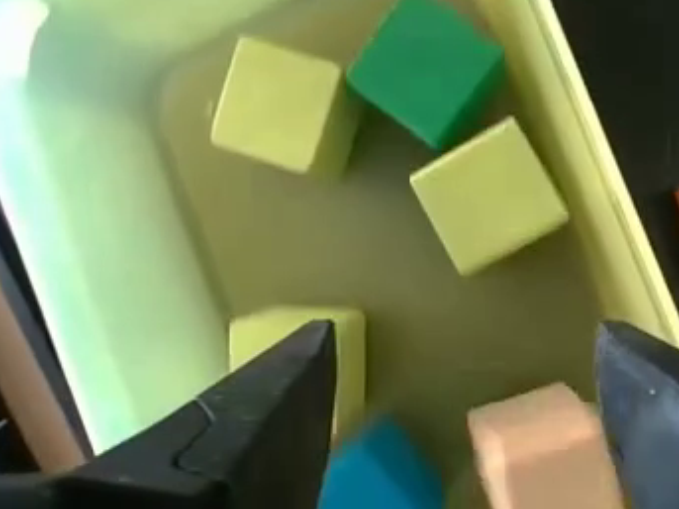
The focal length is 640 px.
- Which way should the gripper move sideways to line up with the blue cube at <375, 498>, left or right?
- Left
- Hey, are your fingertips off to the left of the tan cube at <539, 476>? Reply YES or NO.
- YES
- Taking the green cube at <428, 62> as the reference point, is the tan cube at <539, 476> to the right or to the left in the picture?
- Right
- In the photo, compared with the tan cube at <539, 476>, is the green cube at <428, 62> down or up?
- Up
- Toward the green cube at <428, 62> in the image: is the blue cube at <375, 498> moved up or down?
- Up
